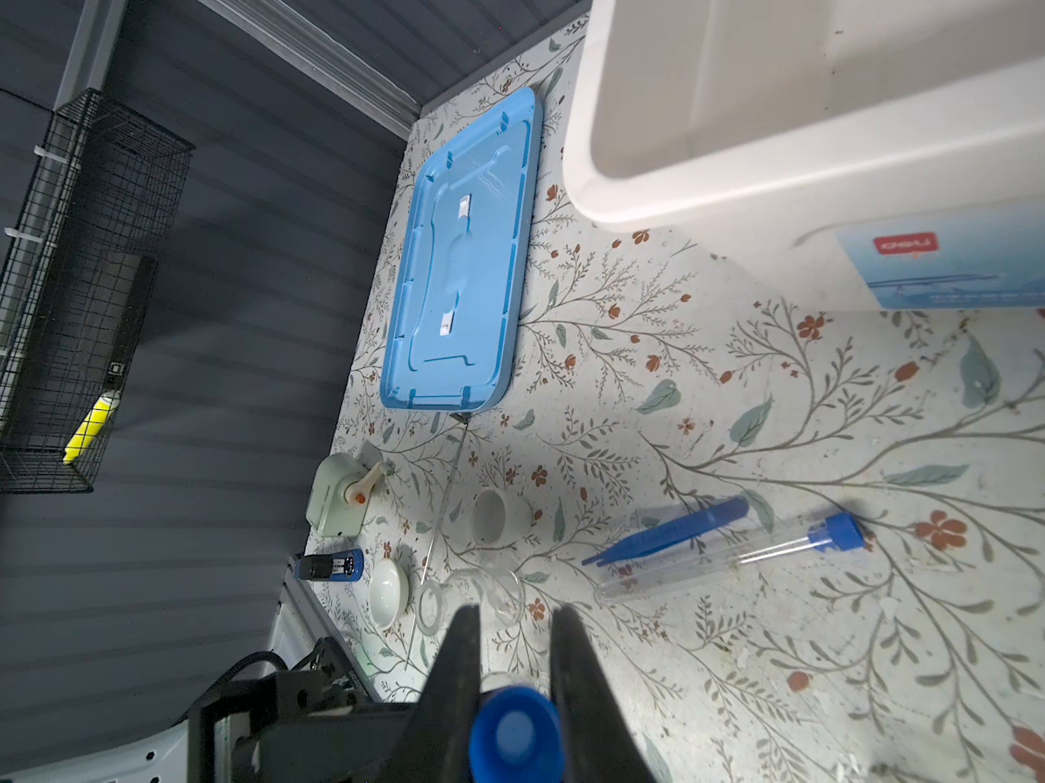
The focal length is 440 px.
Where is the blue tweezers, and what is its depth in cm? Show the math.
Pixel: (648, 542)
Opposite edges: (586, 564), (748, 505)
Size in pixels = sqrt((748 - 586)^2 + (564 - 505)^2) = 172 px
Real size: about 10.4 cm
Depth = focal length * real size / size in pixels = 440 * 10.4 / 172 = 26.6 cm
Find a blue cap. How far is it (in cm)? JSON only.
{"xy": [839, 534], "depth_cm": 20.7}
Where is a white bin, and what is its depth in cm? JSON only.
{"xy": [722, 156], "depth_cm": 11.2}
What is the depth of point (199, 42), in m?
0.581
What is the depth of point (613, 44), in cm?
15.7
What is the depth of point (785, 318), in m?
0.255
